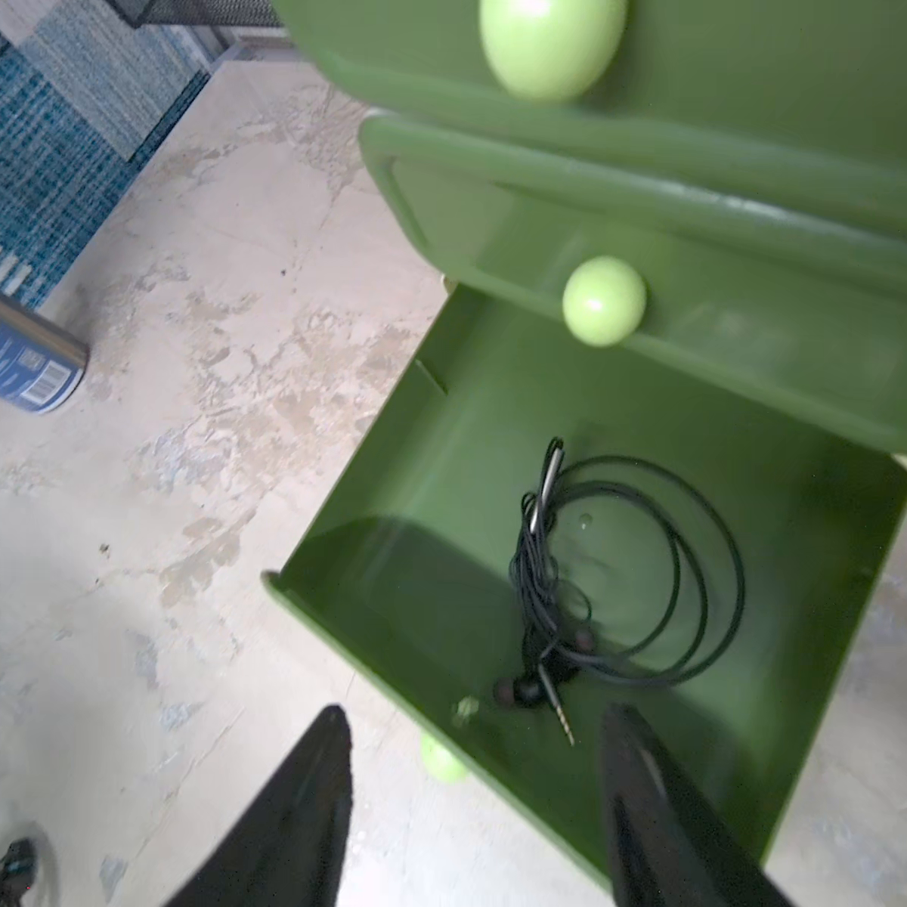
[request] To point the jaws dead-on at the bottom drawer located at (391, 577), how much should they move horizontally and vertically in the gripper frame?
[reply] 4.5 cm left / 8.3 cm down
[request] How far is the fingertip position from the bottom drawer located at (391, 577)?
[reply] around 17.1 cm
